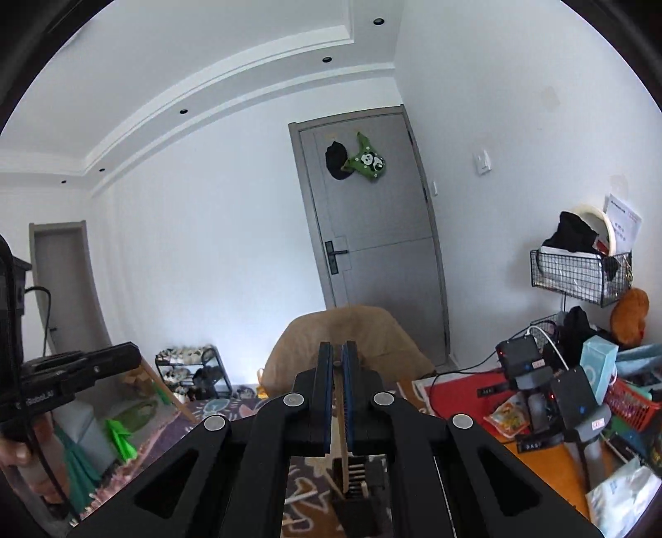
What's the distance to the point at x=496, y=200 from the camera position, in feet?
2.7 feet.
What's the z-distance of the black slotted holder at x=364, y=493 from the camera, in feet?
0.7 feet.
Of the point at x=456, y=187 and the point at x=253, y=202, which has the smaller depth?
The point at x=456, y=187.
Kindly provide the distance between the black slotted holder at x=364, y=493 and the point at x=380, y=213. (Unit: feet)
5.6 feet.
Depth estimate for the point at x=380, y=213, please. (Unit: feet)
5.6 feet.
